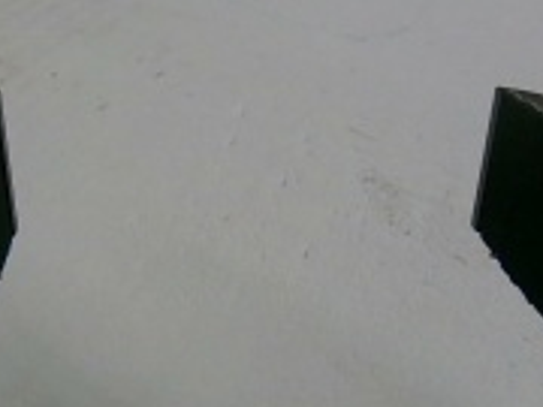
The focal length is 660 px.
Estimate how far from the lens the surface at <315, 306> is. The surface at <315, 306> sits about 20.0 centimeters away.
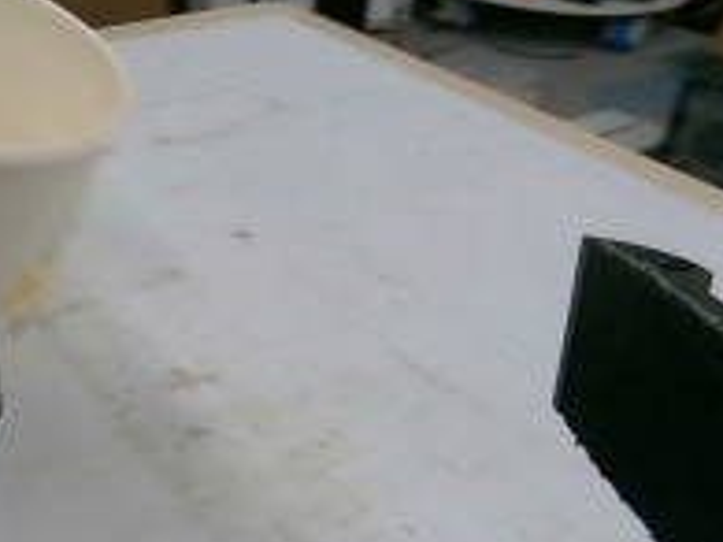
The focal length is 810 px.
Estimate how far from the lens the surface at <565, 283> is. The surface at <565, 283> sits about 41.5 centimeters away.
